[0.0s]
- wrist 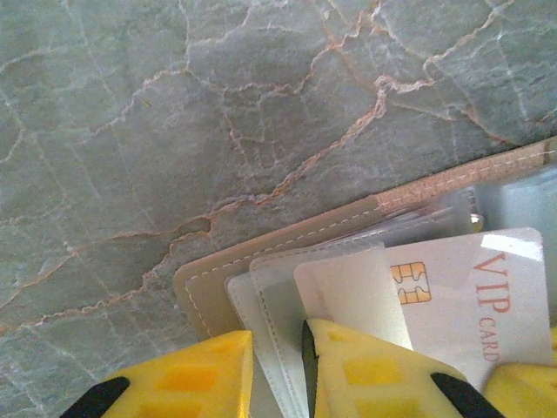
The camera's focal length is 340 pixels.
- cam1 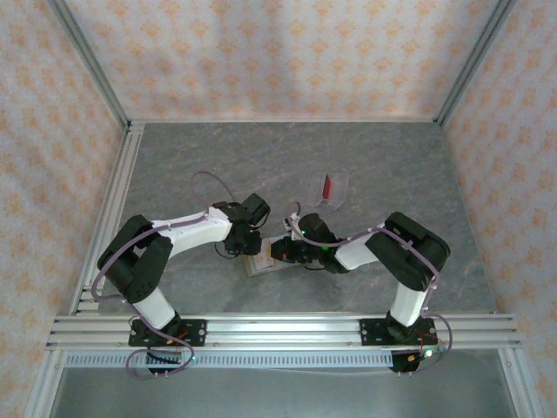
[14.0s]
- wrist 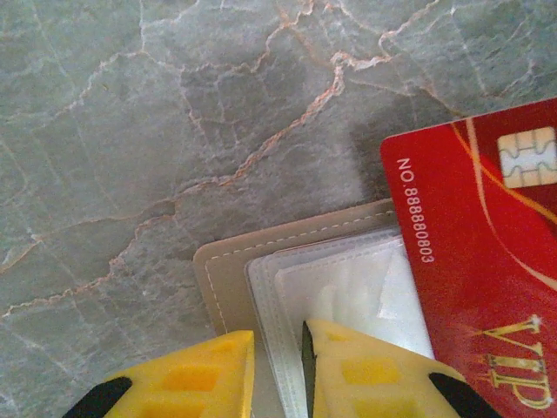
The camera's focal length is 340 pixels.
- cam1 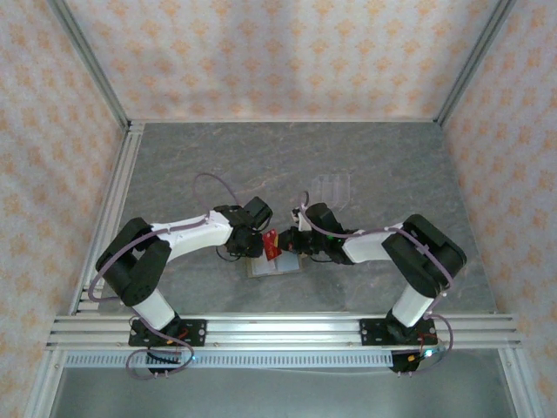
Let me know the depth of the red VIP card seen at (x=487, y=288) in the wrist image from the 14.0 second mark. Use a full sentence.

From the look of it, the red VIP card seen at (x=487, y=288) in the wrist image from the 14.0 second mark is 7.9 cm from the camera.

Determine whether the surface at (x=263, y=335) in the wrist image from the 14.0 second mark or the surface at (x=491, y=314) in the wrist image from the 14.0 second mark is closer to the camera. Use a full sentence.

The surface at (x=263, y=335) in the wrist image from the 14.0 second mark and the surface at (x=491, y=314) in the wrist image from the 14.0 second mark differ in depth, and the closer of them is the surface at (x=491, y=314) in the wrist image from the 14.0 second mark.

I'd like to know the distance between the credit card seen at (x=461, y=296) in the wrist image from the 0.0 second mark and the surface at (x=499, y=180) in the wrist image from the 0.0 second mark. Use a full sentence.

The estimated distance from the surface at (x=499, y=180) in the wrist image from the 0.0 second mark to the credit card seen at (x=461, y=296) in the wrist image from the 0.0 second mark is 3.3 cm.

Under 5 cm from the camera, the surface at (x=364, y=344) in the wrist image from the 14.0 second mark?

nope

